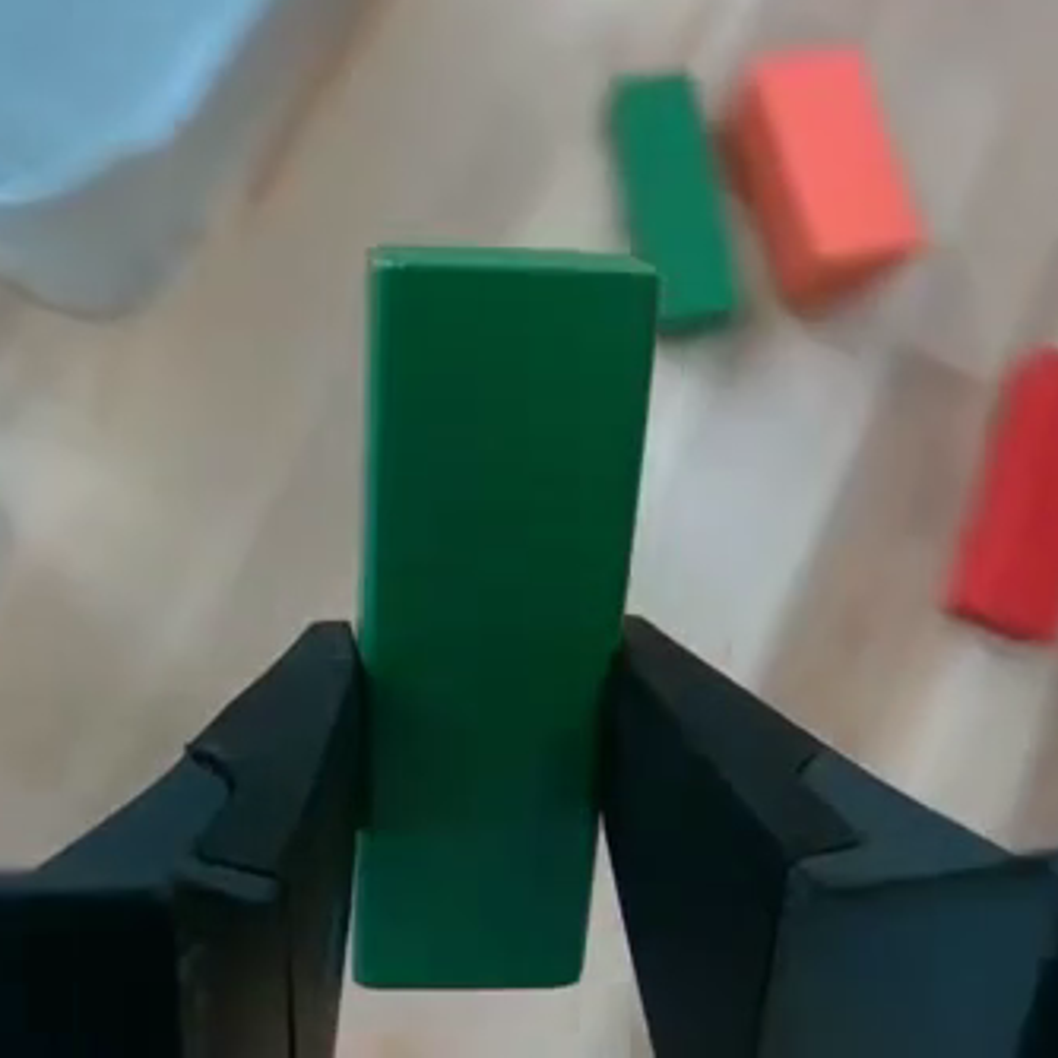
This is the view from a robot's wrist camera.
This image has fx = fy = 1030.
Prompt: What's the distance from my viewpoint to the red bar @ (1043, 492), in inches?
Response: 10.2 in

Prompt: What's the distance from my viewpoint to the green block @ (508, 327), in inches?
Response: 3.3 in

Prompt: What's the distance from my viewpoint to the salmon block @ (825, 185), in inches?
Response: 10.4 in

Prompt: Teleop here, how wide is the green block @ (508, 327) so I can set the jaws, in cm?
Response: 2.3 cm

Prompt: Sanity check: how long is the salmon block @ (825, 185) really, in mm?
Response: 65 mm

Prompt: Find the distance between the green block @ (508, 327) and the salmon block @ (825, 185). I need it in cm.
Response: 21.7 cm

